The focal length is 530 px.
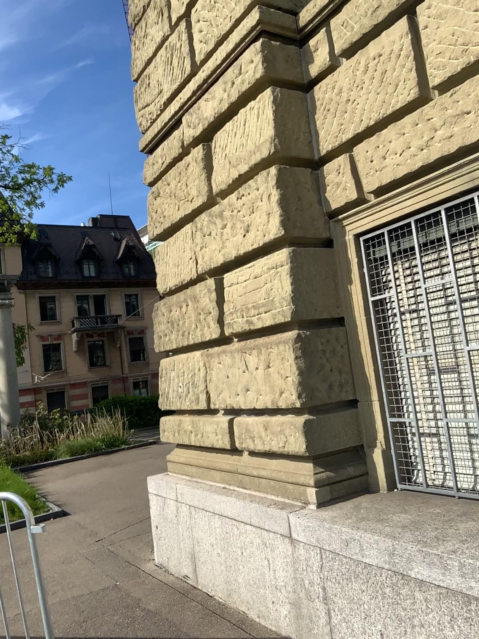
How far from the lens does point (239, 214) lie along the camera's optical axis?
3551mm

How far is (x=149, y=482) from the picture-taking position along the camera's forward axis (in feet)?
14.6

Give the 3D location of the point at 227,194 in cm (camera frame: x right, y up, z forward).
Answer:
(-8, 81, 367)

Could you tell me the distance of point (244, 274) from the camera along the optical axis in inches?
139

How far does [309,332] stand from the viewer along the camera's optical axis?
3.18m

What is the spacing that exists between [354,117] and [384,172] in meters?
0.40

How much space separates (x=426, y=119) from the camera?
8.76 ft

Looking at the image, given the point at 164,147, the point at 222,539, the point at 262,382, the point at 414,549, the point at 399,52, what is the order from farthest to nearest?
the point at 164,147 → the point at 222,539 → the point at 262,382 → the point at 399,52 → the point at 414,549

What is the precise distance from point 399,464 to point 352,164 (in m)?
1.79

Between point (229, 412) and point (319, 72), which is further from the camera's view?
point (229, 412)

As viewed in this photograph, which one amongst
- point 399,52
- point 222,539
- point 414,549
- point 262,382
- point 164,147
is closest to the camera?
point 414,549

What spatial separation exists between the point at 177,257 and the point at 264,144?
129cm

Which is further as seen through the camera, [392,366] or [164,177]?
[164,177]

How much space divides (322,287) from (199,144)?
1.53 m

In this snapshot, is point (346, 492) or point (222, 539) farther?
point (222, 539)

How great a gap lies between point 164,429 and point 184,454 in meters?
0.36

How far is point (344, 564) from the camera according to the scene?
102 inches

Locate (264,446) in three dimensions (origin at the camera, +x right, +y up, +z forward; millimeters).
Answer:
(163, -839, 3336)

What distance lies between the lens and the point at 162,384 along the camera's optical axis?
15.2 feet

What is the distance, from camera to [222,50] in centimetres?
371

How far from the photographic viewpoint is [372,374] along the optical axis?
127 inches

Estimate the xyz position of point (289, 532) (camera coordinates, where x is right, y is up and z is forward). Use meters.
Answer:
(0.28, -1.21, 2.94)

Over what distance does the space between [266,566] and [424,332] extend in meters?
1.65
